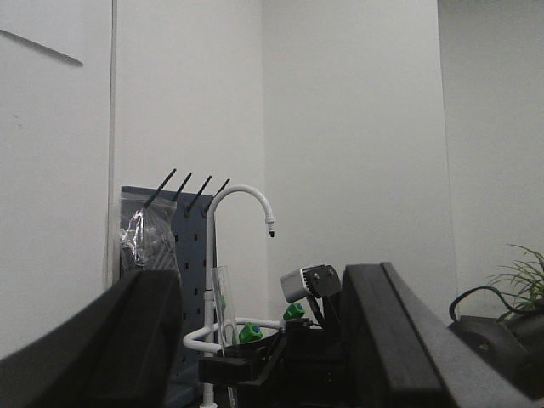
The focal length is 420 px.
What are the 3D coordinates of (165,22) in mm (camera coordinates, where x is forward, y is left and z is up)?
(1228, 287, 488)

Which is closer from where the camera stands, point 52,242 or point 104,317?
point 104,317

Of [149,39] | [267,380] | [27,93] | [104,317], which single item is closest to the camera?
[104,317]

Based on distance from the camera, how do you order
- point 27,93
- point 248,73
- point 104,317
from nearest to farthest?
point 104,317 < point 27,93 < point 248,73

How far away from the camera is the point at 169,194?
1.143 meters

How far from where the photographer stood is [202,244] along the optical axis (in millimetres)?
1279

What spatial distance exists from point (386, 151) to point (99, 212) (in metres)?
1.067

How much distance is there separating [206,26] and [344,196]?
2.633ft

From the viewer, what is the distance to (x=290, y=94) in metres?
1.767

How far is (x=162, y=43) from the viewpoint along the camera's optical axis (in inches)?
47.75

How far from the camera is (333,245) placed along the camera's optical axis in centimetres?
164.8

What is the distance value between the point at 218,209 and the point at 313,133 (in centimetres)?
54.0

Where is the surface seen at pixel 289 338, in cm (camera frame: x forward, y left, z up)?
(33.2, -2.0, -11.7)

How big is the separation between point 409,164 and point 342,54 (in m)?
0.518

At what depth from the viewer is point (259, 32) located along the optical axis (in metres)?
1.818

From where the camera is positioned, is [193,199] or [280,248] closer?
[193,199]

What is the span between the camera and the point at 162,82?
120.1cm

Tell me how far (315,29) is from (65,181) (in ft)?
4.100

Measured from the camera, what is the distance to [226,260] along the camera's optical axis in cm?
146.2

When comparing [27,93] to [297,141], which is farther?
[297,141]

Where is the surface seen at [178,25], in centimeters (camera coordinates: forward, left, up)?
(128.5, 26.1, 50.0)

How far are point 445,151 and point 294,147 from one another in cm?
57.3

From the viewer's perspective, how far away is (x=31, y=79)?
0.826m
